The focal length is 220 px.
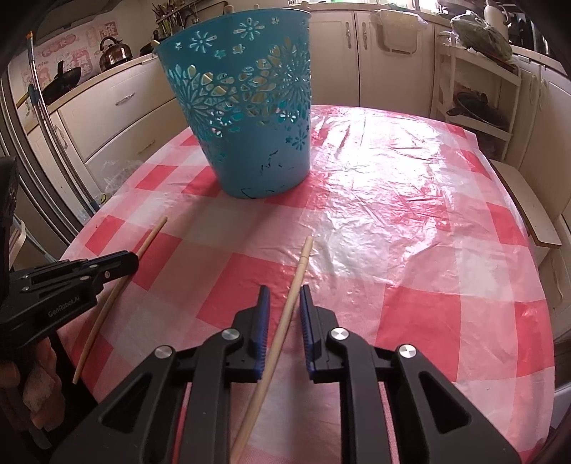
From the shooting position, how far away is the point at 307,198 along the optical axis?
0.630 feet

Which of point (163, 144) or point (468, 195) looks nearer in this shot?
point (468, 195)

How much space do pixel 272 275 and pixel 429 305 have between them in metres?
0.105

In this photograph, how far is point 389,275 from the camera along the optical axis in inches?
5.13

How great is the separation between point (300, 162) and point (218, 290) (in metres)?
0.130

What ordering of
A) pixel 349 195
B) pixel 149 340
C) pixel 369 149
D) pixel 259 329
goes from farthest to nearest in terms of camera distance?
pixel 369 149 → pixel 349 195 → pixel 149 340 → pixel 259 329

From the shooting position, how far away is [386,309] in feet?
0.377

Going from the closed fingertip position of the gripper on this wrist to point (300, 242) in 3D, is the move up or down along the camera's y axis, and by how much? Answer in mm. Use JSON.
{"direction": "up", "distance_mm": 34}

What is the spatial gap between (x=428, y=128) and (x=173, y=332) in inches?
15.93

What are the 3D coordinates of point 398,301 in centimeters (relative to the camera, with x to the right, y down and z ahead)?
(6.8, 3.7, 11.7)

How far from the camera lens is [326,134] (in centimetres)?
27.2

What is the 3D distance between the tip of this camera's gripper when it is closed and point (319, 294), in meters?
0.020

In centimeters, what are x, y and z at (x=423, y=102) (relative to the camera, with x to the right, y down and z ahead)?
(66.8, -66.7, 75.4)

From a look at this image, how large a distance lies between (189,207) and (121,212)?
0.387 ft

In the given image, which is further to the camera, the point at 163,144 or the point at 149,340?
the point at 163,144

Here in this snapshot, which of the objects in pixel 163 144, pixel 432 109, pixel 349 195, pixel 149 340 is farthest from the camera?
pixel 163 144

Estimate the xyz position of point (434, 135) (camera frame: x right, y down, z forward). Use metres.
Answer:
(0.221, -0.154, 0.243)

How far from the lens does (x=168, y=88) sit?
39.69 inches

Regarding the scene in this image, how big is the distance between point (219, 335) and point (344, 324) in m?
0.071

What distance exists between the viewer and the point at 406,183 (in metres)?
0.186

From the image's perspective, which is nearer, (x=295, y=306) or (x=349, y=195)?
(x=295, y=306)

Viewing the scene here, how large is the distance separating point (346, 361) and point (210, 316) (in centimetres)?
9.6

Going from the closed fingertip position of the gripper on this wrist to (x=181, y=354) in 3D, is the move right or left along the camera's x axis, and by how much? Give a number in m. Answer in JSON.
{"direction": "left", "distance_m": 0.042}

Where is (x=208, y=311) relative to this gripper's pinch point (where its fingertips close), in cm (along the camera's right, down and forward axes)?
(-5.2, 1.1, 0.4)

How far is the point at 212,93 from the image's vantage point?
11.9 cm

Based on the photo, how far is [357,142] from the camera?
24.8 centimetres

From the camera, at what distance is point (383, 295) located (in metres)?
0.122
